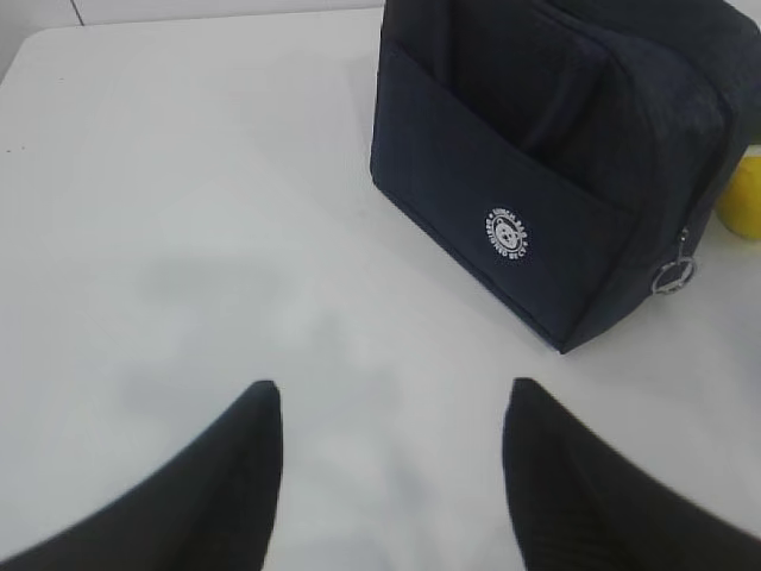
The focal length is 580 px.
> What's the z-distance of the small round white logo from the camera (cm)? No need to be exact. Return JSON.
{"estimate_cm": 36}
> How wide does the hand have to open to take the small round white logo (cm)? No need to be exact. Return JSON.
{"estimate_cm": 3}
